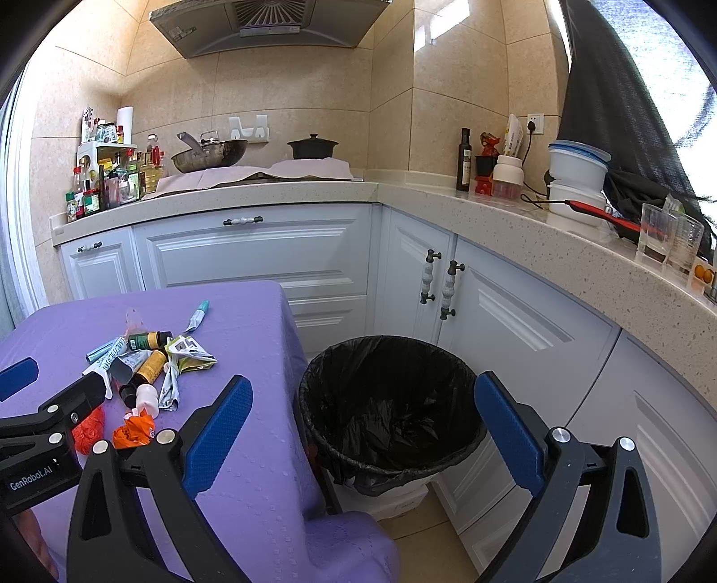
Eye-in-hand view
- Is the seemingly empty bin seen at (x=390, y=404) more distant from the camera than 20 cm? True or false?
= True.
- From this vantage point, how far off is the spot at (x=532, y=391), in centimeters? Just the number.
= 31.7
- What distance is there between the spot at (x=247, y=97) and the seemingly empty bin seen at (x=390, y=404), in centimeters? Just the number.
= 137.6
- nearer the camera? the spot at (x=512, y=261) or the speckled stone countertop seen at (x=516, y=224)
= speckled stone countertop seen at (x=516, y=224)
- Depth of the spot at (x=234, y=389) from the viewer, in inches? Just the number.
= 3.7
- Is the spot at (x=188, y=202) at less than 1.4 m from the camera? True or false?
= True.
